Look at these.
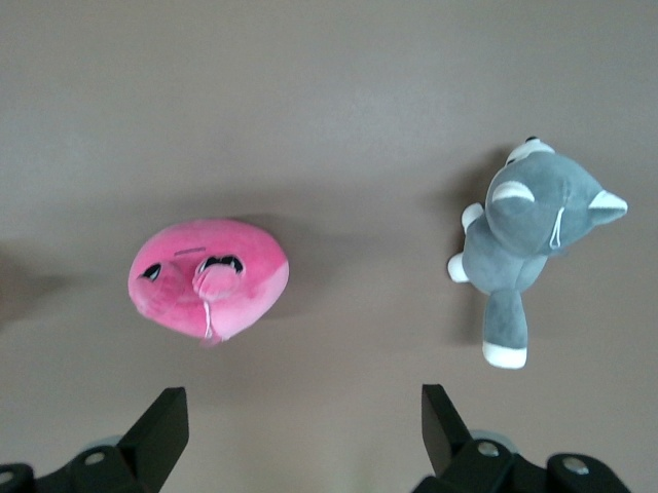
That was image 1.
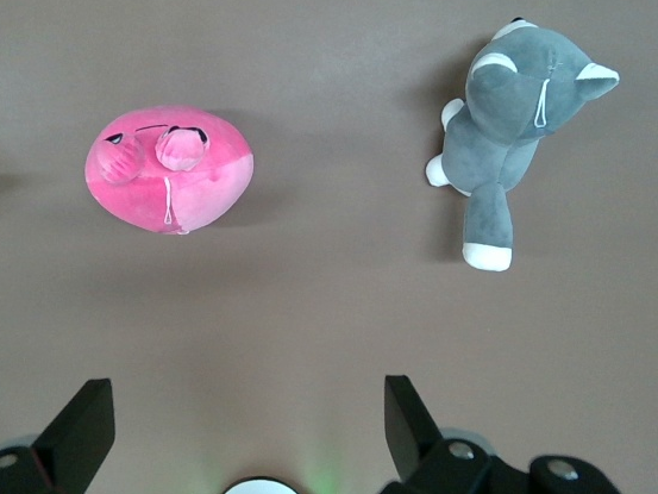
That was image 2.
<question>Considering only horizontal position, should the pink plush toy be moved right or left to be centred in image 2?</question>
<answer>right</answer>
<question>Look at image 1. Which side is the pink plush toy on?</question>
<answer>left</answer>
